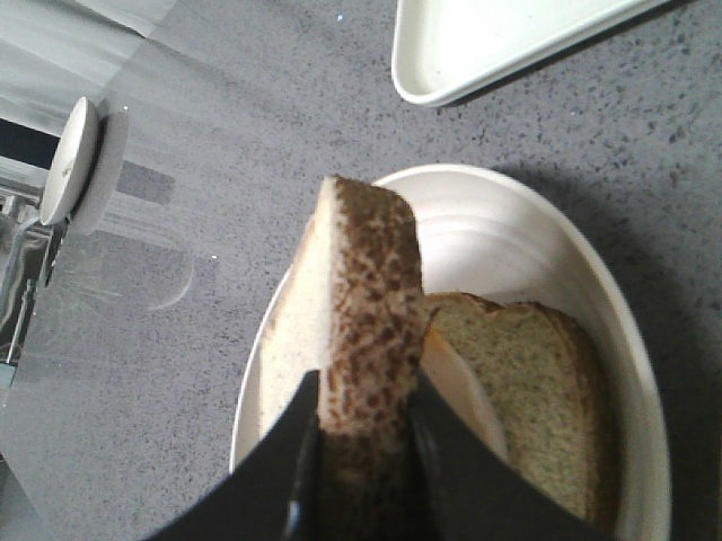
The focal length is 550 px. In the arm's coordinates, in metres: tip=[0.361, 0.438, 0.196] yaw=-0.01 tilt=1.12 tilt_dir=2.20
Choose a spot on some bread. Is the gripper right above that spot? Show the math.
Bread: pixel (533, 360)
Spot straight below the gripper: (544, 433)
Offset right in the picture ≈ 0.000 m
Offset up in the picture ≈ 0.020 m
Picture right, in the arm's axes = (cos(yaw), sin(yaw)) = (cos(-0.01), sin(-0.01)) = (1.000, -0.010)
Picture up, in the arm's axes = (-sin(yaw), cos(yaw)) = (0.010, 1.000)
Move = offset right × picture right + offset up × picture up = 0.000 × (1.000, -0.010) + 0.020 × (0.010, 1.000) = (0.000, 0.020) m
Goal = tip + move = (0.361, 0.438) + (0.000, 0.020) = (0.361, 0.458) m
Distance to move = √(0.000² + 0.020²) = 0.02000 m
Lined up (within 0.02 m)? 0.02000 ≥ 0.02, so no
